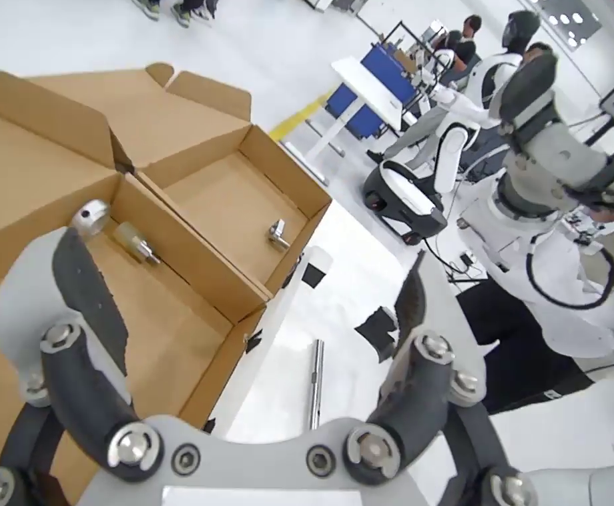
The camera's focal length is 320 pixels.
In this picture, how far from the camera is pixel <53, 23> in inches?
Approx. 52.4 inches
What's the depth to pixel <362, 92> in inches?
Approx. 76.2 inches
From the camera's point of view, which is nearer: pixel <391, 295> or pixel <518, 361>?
Pixel <391, 295>
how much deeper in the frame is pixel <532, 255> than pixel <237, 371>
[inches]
Approx. 7.3 inches
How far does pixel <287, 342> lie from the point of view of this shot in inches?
Approx. 16.8 inches
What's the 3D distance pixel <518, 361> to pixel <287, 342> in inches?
Approx. 32.7 inches
